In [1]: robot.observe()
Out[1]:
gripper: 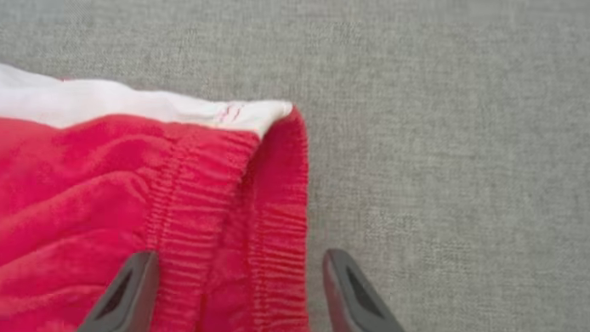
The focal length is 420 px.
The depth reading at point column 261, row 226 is 11.1 cm.
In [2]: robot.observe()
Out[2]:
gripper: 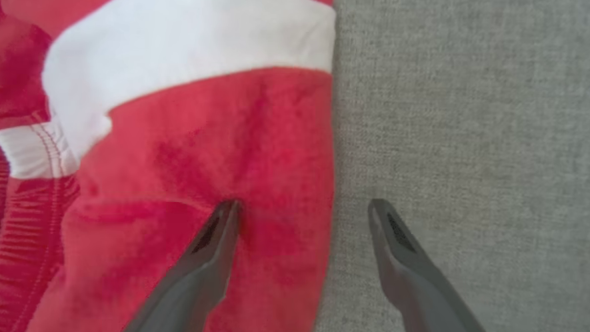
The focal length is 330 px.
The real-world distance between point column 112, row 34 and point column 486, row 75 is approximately 11.1 cm.
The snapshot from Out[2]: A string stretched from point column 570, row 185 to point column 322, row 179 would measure 6.8 cm.
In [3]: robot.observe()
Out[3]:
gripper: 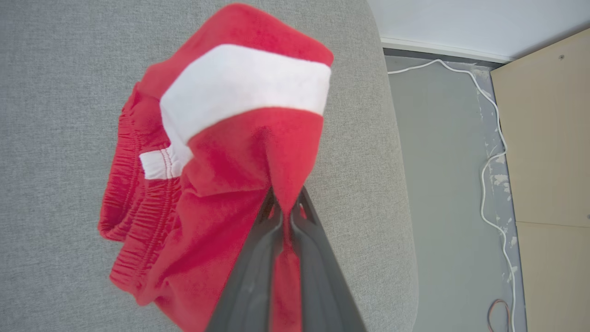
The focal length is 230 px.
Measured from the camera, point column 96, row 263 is 15.6 cm away.
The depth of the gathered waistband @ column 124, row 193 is 14.3 cm.
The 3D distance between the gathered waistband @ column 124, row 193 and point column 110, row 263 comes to 6.1 cm.
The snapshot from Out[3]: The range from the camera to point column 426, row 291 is 69.8 cm.
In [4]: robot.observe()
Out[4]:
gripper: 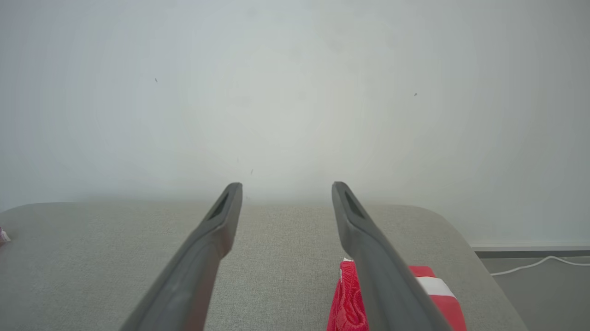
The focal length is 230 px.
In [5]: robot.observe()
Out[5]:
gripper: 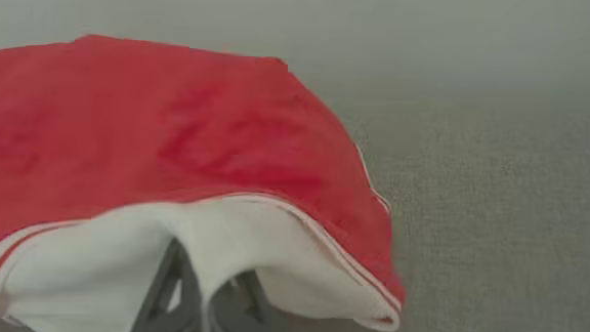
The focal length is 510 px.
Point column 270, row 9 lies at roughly 40.6 cm from the camera.
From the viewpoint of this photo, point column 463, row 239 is 22.2 cm away.
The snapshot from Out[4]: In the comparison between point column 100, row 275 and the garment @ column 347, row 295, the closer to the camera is the garment @ column 347, row 295.
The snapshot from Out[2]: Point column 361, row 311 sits 10.8 cm from the camera.
